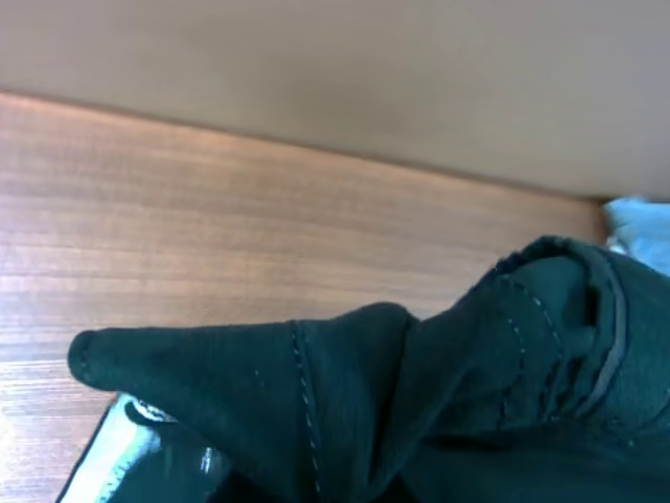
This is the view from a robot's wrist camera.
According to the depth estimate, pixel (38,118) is 40.8cm from the camera.
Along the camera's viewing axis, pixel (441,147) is 52.5cm out.
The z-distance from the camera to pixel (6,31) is 34.3cm.
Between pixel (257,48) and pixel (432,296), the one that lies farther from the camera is pixel (432,296).
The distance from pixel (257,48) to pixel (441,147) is 24.5cm.
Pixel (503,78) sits 42.2cm from the camera.
